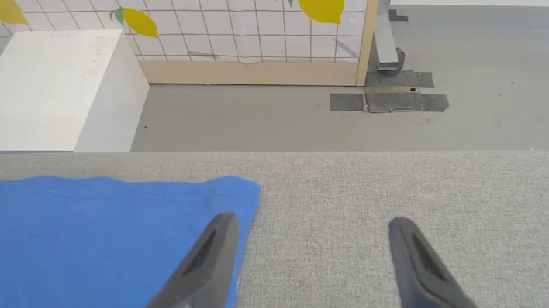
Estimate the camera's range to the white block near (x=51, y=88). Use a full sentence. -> The camera is separated from the white block near (x=51, y=88) by 693 millimetres.
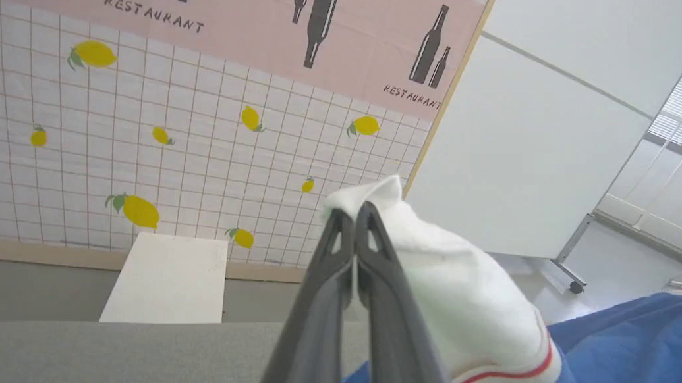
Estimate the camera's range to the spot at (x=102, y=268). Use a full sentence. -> The camera is separated from the spot at (x=102, y=268) by 842 millimetres.
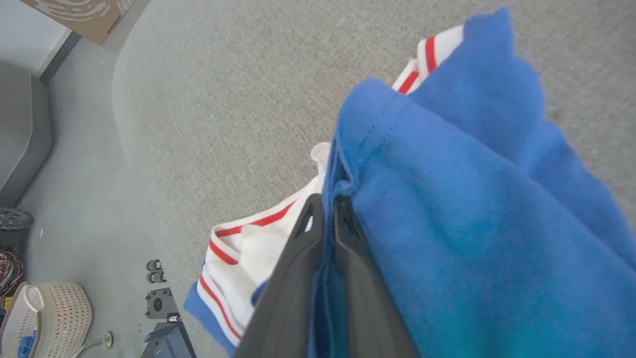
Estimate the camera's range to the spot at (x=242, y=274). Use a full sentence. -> The camera is separated from the spot at (x=242, y=274) by 136 millimetres.
